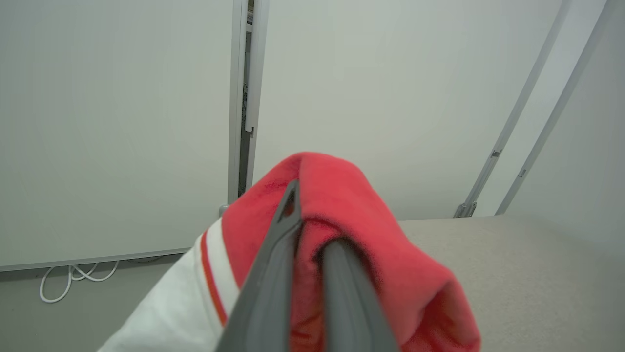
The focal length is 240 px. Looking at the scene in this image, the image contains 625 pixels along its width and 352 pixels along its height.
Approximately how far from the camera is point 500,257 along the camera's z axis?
1.770 ft

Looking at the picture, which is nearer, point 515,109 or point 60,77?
point 60,77

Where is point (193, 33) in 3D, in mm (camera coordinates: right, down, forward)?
(-265, -318, 530)

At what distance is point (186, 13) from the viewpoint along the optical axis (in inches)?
19.94

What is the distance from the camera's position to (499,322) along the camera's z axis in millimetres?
378

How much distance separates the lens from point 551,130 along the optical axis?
0.872 m

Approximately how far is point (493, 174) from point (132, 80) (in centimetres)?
139.4

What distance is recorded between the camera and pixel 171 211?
71.3 centimetres

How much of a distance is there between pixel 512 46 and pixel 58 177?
4.721 ft

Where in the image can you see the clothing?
[356, 205]

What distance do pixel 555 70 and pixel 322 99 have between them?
0.916 m

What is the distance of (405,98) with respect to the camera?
781 mm

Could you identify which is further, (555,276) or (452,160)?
(452,160)

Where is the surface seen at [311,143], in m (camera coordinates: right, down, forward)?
(0.002, -0.097, 0.760)

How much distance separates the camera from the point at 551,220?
850mm

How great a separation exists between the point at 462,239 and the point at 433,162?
17.91 inches

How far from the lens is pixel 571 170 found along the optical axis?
0.795 meters

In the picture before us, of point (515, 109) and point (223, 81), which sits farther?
point (515, 109)
